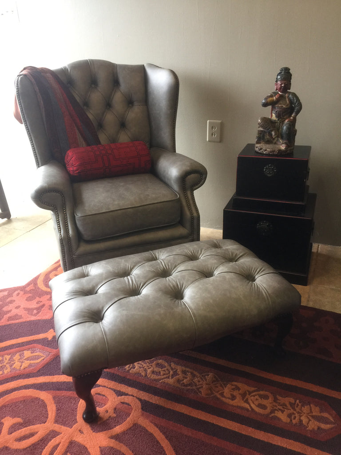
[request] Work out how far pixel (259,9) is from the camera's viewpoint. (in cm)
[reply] About 263.6 centimetres
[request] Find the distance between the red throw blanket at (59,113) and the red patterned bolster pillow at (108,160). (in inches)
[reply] About 14.4 inches
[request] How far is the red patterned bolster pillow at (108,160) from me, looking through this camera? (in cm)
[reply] About 268.0 centimetres
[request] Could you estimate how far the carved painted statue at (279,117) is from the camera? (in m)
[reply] About 2.480 metres
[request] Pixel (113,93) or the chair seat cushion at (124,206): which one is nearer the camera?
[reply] The chair seat cushion at (124,206)
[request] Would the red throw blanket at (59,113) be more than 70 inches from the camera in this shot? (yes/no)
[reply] Yes
